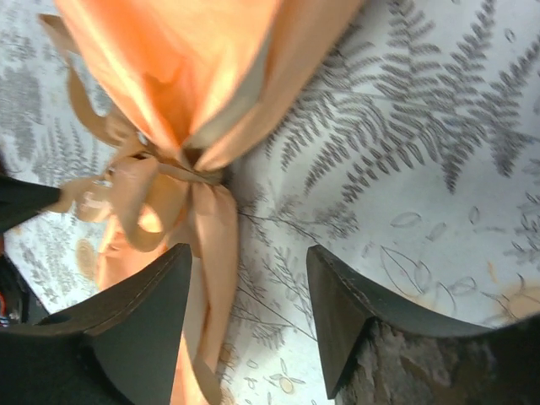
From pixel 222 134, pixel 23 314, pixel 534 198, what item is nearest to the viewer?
pixel 534 198

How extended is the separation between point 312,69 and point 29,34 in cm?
35.2

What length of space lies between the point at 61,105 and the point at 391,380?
36.8 cm

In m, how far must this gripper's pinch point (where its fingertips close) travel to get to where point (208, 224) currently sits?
0.047

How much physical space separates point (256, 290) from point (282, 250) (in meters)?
0.033

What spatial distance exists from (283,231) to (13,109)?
38.6cm

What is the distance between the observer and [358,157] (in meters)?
0.171

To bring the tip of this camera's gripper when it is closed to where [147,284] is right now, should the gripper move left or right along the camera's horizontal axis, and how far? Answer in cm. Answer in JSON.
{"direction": "left", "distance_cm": 2.4}

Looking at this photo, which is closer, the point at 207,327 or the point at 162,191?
the point at 162,191

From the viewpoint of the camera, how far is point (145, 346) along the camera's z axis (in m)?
0.087

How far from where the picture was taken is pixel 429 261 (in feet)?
0.516

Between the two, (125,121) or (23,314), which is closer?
(125,121)

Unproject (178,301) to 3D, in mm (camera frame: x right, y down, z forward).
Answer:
(-32, 34, 124)

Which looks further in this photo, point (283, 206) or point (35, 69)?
point (35, 69)

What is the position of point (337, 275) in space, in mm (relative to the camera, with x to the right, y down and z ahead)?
(20, 21, 107)

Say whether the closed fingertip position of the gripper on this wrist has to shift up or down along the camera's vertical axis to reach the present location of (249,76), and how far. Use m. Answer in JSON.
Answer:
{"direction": "up", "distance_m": 0.068}

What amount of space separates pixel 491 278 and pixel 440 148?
5.5 centimetres

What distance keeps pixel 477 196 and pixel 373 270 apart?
54 mm

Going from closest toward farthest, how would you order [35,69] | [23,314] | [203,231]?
[203,231]
[35,69]
[23,314]

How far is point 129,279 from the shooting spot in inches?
3.95

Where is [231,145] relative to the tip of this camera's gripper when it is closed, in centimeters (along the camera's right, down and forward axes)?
(-0.9, -4.6, 1.9)

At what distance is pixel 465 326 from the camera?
74mm

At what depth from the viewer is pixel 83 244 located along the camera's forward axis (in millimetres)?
337

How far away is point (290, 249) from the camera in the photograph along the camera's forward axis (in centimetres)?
19.9

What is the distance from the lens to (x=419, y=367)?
53 mm

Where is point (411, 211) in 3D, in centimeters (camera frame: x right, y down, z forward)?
(6.0, 0.4, 16.0)

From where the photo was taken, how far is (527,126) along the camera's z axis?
0.437ft
